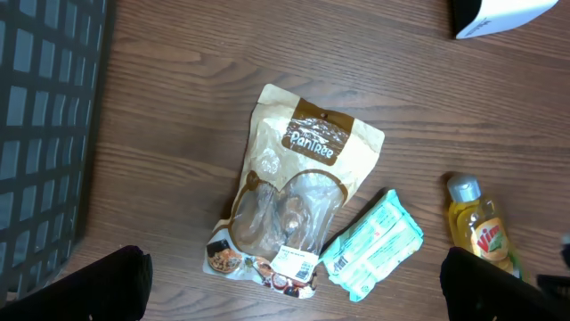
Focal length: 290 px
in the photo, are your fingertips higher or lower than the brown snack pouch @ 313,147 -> Lower.
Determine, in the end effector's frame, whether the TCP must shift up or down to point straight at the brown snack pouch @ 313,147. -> Down.
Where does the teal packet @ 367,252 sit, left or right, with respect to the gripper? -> Right.
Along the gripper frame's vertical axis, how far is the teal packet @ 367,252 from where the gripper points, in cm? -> Down by 17.7 cm.
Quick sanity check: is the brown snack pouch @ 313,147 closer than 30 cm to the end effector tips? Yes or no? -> Yes.
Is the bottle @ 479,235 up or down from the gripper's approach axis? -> Down.
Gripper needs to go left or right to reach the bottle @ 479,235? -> Right.
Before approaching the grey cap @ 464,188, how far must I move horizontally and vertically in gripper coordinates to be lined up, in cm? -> Right by 21.3 cm, down by 10.8 cm.
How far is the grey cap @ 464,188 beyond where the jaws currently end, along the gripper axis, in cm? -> 22.3 cm.
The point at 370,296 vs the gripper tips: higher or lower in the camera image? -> Lower.
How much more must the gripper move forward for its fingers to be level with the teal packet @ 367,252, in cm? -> 19.0 cm.
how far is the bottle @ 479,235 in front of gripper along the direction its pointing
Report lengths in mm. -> 193 mm.
